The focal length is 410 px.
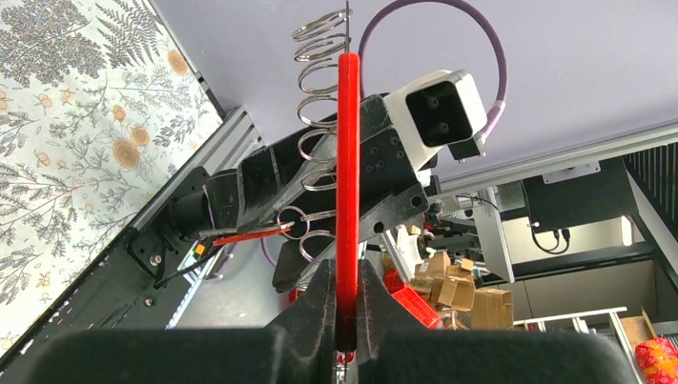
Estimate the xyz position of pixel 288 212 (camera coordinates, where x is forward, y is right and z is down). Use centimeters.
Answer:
(28.3, -3.4, 1.4)

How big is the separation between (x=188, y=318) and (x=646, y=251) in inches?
207.70

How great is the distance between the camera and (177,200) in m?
0.576

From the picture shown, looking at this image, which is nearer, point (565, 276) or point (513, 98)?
point (513, 98)

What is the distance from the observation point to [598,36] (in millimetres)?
663

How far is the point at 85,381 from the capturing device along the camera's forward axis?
3.2cm

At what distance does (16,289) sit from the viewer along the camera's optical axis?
0.390 m

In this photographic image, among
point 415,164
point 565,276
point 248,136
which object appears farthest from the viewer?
point 565,276

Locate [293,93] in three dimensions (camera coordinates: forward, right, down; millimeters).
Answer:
(813, -88, -191)

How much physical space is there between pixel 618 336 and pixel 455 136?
442.2cm

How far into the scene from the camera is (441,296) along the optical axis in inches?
142.26

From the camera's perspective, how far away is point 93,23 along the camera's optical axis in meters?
0.558

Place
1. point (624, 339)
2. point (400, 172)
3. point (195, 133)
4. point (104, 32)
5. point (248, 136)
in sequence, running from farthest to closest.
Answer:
1. point (624, 339)
2. point (248, 136)
3. point (195, 133)
4. point (104, 32)
5. point (400, 172)

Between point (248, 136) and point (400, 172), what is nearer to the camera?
point (400, 172)

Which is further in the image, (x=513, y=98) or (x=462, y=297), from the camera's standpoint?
(x=462, y=297)

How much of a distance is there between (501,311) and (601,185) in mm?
3397

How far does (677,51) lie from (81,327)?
942mm

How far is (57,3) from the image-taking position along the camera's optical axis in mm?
517

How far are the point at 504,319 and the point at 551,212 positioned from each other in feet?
11.139

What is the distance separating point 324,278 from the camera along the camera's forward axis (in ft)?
0.381

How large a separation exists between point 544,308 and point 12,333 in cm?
507.7

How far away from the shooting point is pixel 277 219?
28.3 centimetres

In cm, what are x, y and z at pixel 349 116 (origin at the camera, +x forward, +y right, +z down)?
(10.9, 0.3, -2.0)
